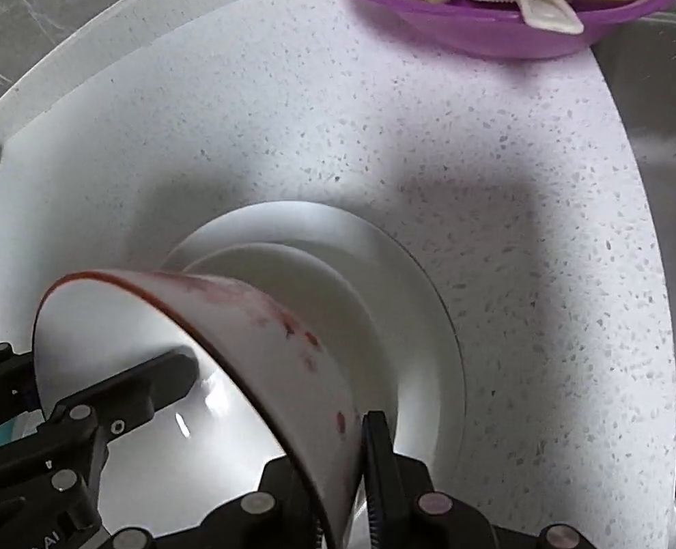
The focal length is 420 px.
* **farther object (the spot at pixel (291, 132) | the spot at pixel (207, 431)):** The spot at pixel (291, 132)
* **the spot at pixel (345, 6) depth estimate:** 10.9 in
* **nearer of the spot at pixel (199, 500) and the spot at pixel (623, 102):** The spot at pixel (199, 500)
